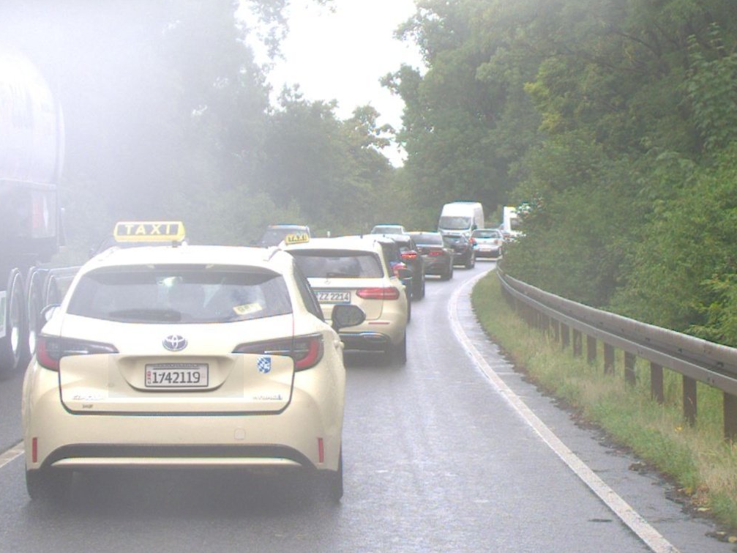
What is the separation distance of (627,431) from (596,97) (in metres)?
52.7

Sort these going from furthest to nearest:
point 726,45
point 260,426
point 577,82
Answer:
point 577,82 > point 726,45 > point 260,426

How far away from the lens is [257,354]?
12853mm

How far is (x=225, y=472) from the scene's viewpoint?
12.8 meters

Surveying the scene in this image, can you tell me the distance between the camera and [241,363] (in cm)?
1279

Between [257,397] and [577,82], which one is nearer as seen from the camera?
[257,397]

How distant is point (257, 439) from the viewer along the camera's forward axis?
502 inches

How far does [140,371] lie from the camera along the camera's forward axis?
42.0 ft

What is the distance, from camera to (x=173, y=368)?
41.9 ft

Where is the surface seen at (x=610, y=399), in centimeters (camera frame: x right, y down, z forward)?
(207, 105, 2154)

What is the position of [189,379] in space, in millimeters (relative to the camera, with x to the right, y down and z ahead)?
(-922, 527, 12872)

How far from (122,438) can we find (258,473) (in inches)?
28.2

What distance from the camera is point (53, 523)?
12.9 metres

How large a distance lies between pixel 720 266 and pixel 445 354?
3617 millimetres

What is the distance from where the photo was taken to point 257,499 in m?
12.8

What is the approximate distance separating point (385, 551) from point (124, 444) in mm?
1571

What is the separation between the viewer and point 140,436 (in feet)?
41.8

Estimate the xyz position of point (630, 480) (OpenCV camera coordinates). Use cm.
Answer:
(164, 127, 1572)

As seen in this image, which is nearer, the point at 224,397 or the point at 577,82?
the point at 224,397

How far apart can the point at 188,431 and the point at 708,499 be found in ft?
10.9

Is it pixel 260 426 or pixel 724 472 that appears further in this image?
pixel 724 472

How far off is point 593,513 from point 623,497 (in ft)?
2.25

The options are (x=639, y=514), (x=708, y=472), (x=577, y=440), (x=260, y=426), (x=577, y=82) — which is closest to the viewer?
(x=260, y=426)
